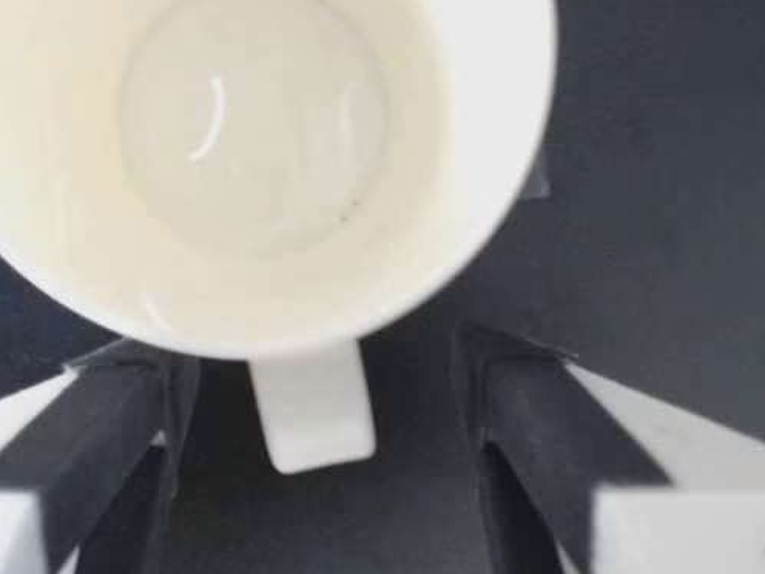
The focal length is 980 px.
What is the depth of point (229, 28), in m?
0.19
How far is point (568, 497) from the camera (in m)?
0.08
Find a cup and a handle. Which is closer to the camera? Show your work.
Cup: pixel (330, 133), depth ~ 19.7 cm
Handle: pixel (313, 401), depth ~ 14.6 cm
Comparison: 14.6 < 19.7
Answer: handle
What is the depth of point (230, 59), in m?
0.19
